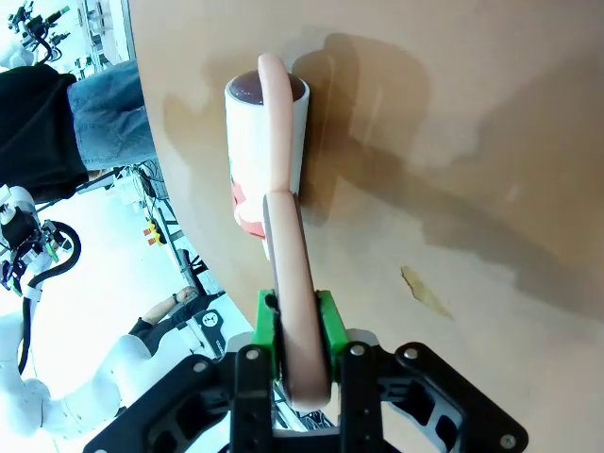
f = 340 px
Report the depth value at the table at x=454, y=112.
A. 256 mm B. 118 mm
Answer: B
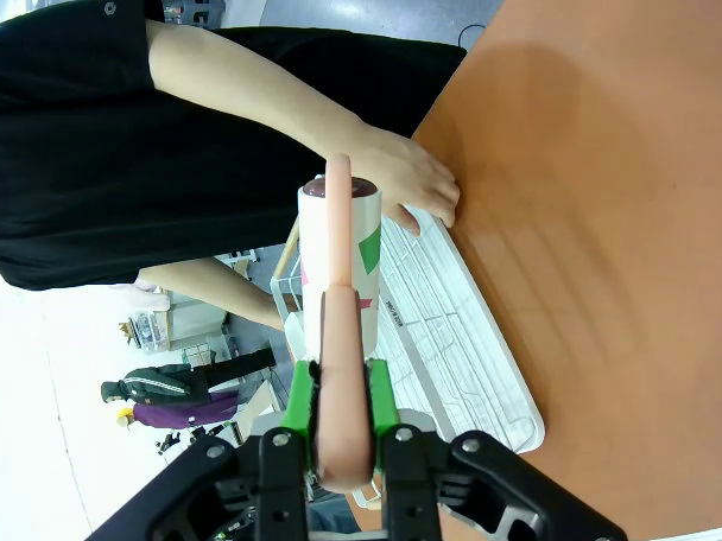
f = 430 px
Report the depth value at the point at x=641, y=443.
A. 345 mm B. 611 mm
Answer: A
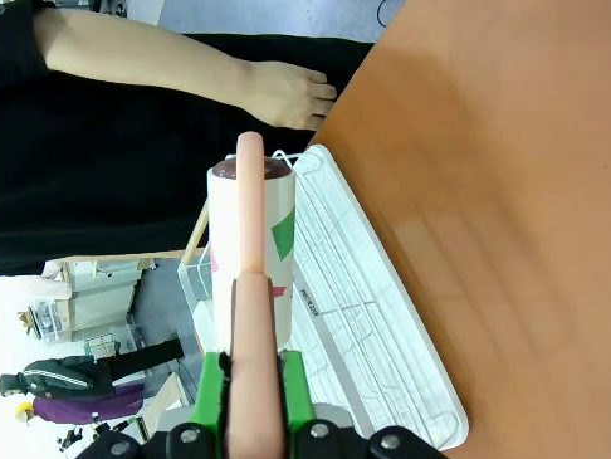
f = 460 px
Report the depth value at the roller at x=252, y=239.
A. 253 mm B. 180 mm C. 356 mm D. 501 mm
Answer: B
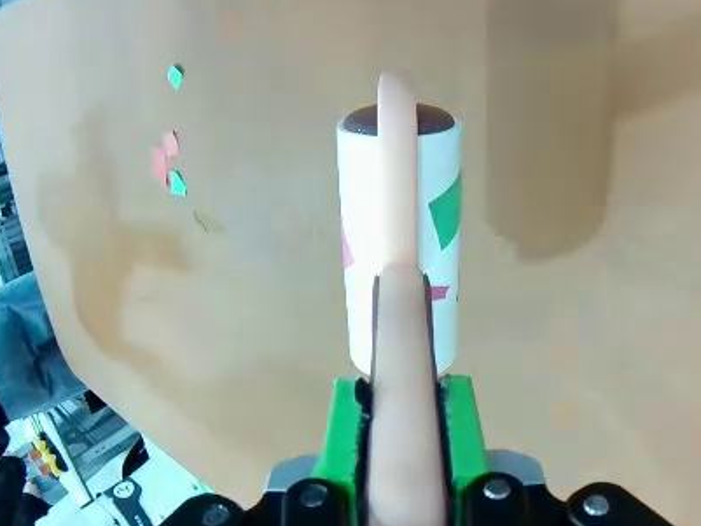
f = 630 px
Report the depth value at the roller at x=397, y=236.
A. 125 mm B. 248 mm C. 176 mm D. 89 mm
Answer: C
